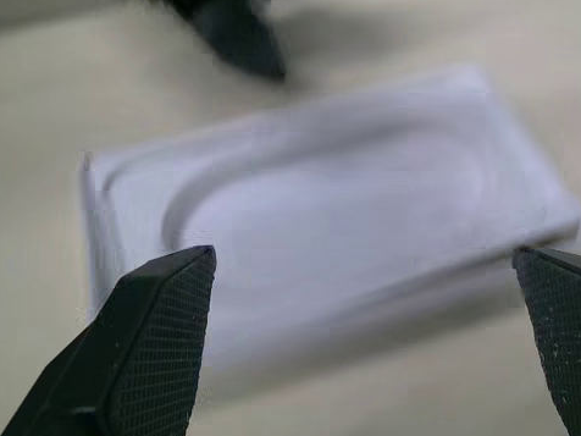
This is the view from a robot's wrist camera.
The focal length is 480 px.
Measure the straight-line distance from the point at (x=139, y=231) to the point at (x=419, y=263).
(A) 11.2 centimetres
(B) 5.6 centimetres
A
Q: distance between the point at (x=119, y=205) and the point at (x=242, y=133)?
(A) 3.1 centimetres
(B) 6.5 centimetres
(C) 13.5 centimetres
B
Compute the depth difference, the point at (x=242, y=133) minus the point at (x=139, y=231).
(A) 14.1 centimetres
(B) 6.9 centimetres
(C) 3.4 centimetres
C
how far away is the point at (x=247, y=174) from the camera in this shot
(A) 21.7 centimetres
(B) 46.5 centimetres
(C) 99.7 centimetres
A
which is nearer, the point at (x=470, y=71) or the point at (x=419, y=263)
(A) the point at (x=419, y=263)
(B) the point at (x=470, y=71)
A
Depth estimate for the point at (x=119, y=205), please.
(A) 20.6 centimetres
(B) 10.6 centimetres
A
